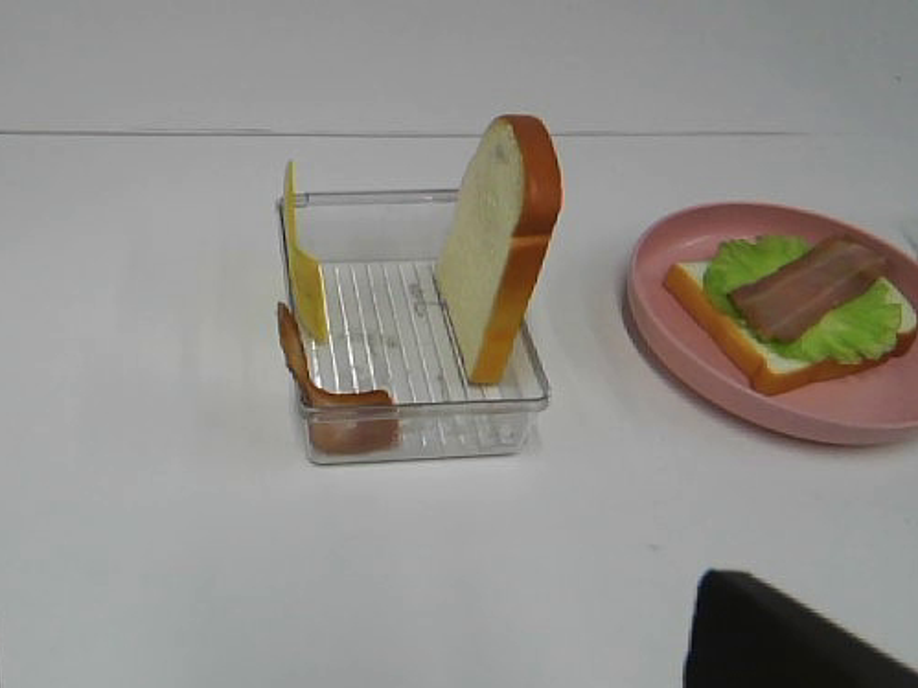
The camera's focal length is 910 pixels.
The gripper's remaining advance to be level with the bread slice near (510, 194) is 38.3 centimetres.
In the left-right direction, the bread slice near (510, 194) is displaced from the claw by 9.5 centimetres right.
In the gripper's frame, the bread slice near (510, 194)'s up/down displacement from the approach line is 0.5 centimetres up.
